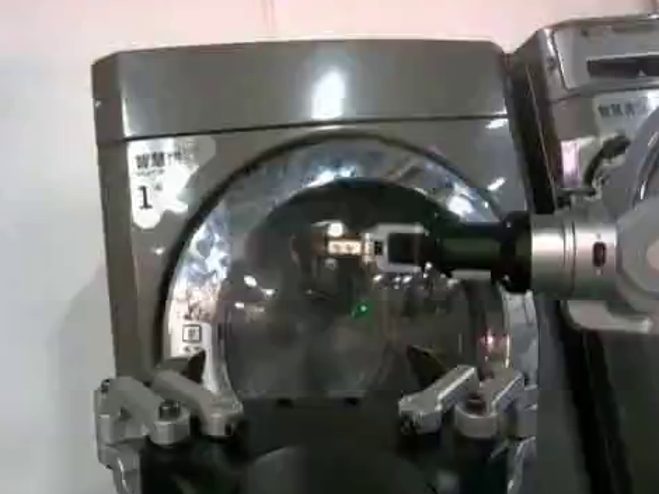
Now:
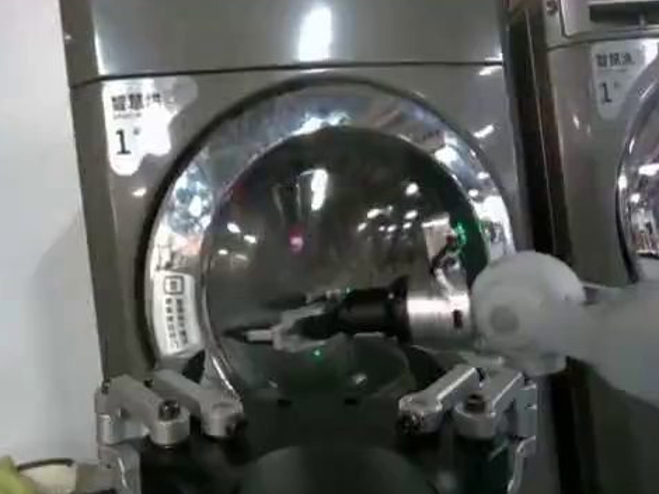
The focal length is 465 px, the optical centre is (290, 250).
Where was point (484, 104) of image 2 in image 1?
[494, 157]
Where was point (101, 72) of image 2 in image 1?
[126, 133]
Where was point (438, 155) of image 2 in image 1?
[451, 206]
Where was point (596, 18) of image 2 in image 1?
[595, 73]
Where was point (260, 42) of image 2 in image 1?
[276, 102]
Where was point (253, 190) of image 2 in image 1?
[269, 241]
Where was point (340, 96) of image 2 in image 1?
[352, 151]
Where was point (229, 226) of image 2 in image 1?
[246, 277]
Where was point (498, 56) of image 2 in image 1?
[503, 111]
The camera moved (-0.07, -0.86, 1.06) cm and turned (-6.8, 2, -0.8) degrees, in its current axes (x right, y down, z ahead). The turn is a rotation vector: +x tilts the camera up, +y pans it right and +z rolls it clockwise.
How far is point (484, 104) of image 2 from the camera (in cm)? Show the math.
Same point in image 1: (494, 157)
Lens distortion: small
With the camera's turn undone = (494, 157) rotated by (6.8, -2, 0.8) degrees = (483, 103)
Disparity in x = 483 - 484 = -1 px, too small to triangulate
Depth ≈ 71.2 cm
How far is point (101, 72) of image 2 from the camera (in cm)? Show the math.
Same point in image 1: (126, 133)
Lens distortion: small
With the camera's turn undone = (126, 133) rotated by (6.8, -2, 0.8) degrees = (103, 68)
Disparity in y = 68 - 72 = -4 px, too small to triangulate
Depth ≈ 59.2 cm
